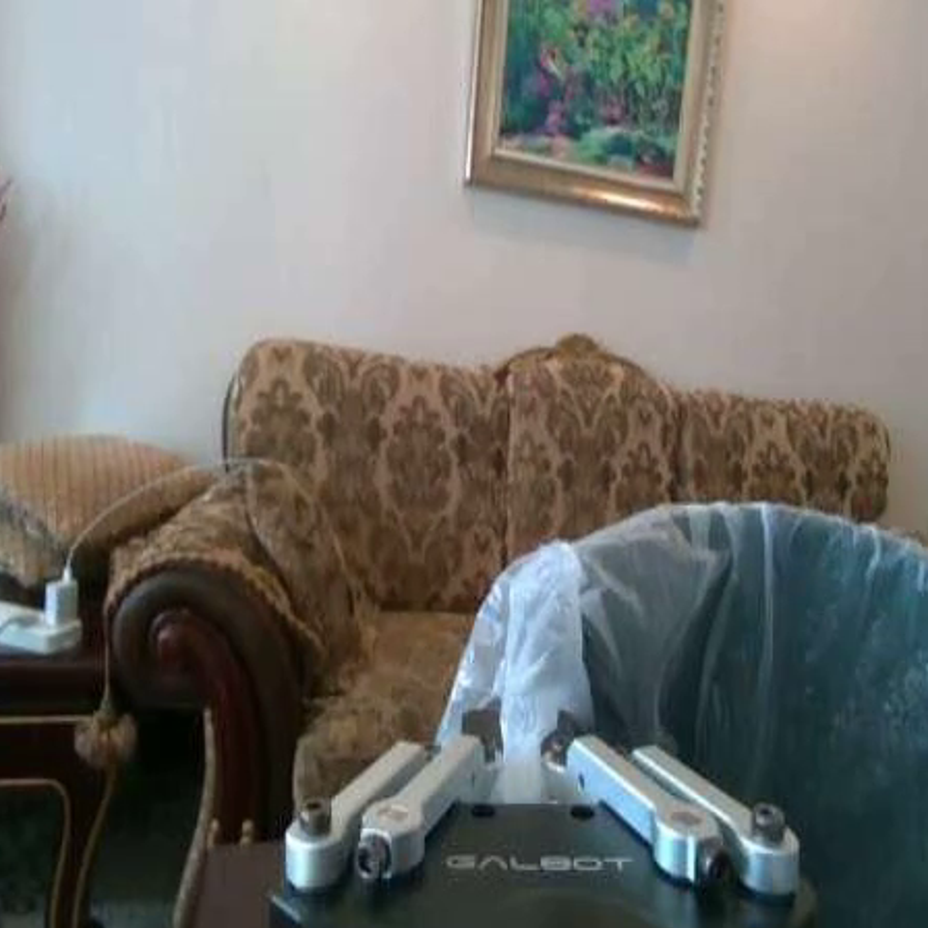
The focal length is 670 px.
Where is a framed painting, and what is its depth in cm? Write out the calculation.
Pixel: (597, 94)
Endpoints: (471, 102), (715, 114)
Apparent size = sqrt((715 - 471)**2 + (114 - 102)**2) = 244 px
Physical size ~ 79.5 cm
Depth = focal length * physical size / apparent size = 670 * 79.5 / 244 = 218.3 cm
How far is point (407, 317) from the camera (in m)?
2.03
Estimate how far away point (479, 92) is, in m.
1.98
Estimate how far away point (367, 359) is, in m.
1.77
